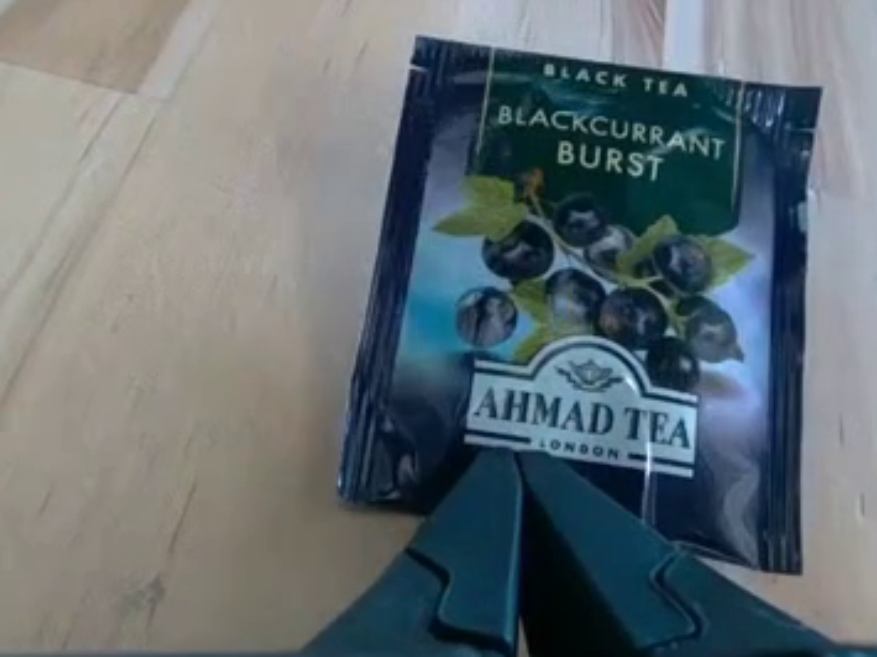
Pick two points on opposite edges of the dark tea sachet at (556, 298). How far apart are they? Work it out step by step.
True size ~ 6.6 cm
Edges: (373, 274), (802, 331)
Size in the image = sqrt((802 - 373)**2 + (331 - 274)**2) = 433 px
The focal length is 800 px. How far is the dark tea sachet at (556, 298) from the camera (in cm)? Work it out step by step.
Depth = focal length * true size / size in the image = 800 * 6.6 / 433 = 12.2 cm
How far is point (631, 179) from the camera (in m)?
0.125
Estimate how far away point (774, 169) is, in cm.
12.8
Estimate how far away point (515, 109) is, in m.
0.127
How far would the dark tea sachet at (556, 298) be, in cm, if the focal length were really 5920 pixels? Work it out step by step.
Depth = focal length * true size / size in the image = 5920 * 6.6 / 433 = 90.2 cm
